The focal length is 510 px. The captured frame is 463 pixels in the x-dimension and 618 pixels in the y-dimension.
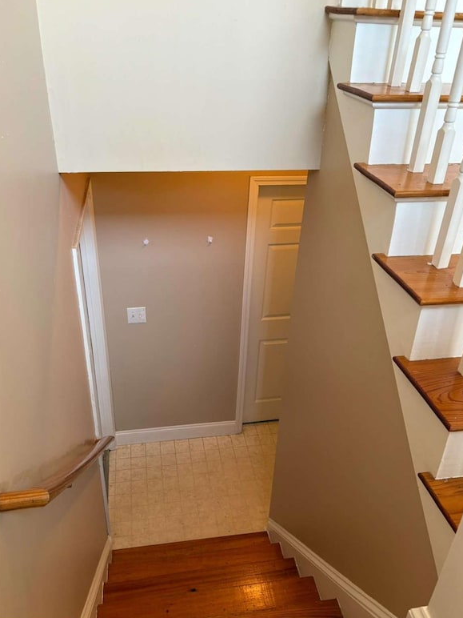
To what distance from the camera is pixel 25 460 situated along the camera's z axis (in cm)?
127

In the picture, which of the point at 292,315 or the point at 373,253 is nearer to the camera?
the point at 373,253

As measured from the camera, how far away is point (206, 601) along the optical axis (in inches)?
91.1

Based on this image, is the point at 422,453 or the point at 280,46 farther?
the point at 280,46

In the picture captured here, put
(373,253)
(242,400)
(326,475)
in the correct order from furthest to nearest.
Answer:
(242,400), (326,475), (373,253)

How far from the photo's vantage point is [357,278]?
65.5 inches

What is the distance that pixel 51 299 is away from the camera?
1.60 metres

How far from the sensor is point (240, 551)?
2827 millimetres

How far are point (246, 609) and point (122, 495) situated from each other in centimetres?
137

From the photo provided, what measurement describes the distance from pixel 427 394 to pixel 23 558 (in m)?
1.08

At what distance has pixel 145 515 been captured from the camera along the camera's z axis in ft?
10.7

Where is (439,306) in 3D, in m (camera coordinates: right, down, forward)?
(0.53, -0.01, 1.30)

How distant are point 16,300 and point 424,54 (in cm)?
132

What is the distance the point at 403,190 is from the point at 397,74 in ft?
1.51

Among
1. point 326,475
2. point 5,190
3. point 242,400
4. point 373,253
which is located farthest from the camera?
point 242,400

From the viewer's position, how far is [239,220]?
3099 mm

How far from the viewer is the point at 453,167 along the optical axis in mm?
1552

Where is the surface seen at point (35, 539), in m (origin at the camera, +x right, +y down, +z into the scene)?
(-0.53, 0.62, 1.35)

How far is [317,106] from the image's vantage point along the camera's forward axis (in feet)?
6.03

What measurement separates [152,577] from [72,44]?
7.90ft

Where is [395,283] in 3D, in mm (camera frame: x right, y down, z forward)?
(458, -70, 1421)

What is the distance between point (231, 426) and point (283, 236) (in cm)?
150

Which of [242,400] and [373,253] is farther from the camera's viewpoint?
[242,400]
